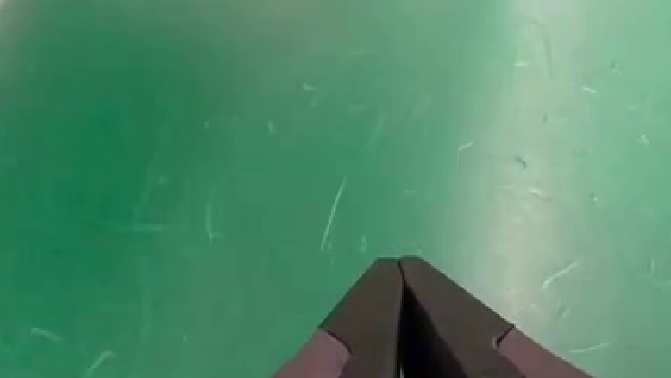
Q1. Given the spot at pixel x=121, y=192 and the spot at pixel x=583, y=190, return the one farther from the camera.
A1. The spot at pixel x=121, y=192

Q2. Given the spot at pixel x=219, y=111 and the spot at pixel x=504, y=237, return the one farther from the camera.
A2. The spot at pixel x=219, y=111

Q3. Given the spot at pixel x=307, y=325 and the spot at pixel x=502, y=361, return the one farther from the camera.
A3. The spot at pixel x=307, y=325

Q4. The spot at pixel x=9, y=342 is how far from the camera? Round it.
A4. About 16 cm

Q5. Tell me the distance between the spot at pixel x=219, y=111 and the spot at pixel x=583, y=190. Round it.
A5. About 11 cm

